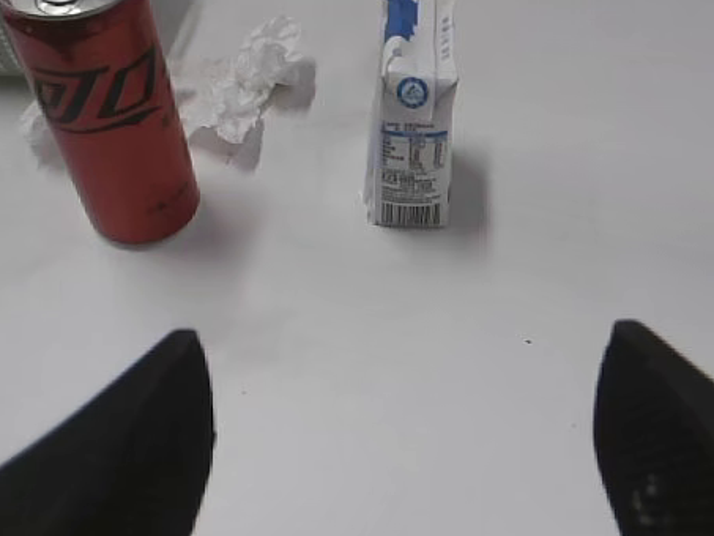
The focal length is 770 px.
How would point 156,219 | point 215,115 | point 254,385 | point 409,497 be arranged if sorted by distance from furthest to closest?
point 215,115, point 156,219, point 254,385, point 409,497

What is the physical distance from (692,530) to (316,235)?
325 mm

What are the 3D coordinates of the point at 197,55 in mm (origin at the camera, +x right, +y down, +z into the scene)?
(-99, -133, 489)

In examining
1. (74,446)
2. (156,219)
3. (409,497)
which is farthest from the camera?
(156,219)

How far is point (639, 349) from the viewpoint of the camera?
10.6 centimetres

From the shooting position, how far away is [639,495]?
10.5 cm

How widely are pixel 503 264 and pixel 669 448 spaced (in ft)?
0.991

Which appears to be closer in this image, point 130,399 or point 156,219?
point 130,399

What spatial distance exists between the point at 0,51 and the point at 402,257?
0.253m

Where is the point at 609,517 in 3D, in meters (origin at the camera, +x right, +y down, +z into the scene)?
(0.103, 0.102, 0.315)

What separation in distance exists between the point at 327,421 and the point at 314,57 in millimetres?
248

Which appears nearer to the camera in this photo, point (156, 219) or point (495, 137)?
point (156, 219)

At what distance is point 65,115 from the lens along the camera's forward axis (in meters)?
0.327

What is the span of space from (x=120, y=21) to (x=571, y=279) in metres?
0.238

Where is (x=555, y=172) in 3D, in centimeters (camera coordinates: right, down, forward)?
(11.3, -5.4, 43.0)

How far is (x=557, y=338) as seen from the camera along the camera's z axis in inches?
14.39

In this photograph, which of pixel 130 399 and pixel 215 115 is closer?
pixel 130 399

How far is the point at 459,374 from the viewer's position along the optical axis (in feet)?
1.166

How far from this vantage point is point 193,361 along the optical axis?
11.3cm

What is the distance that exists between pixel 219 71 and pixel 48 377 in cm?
21.2

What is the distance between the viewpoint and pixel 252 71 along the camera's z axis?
17.48 inches

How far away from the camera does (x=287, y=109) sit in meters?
0.461

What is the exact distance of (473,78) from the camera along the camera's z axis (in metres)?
0.477
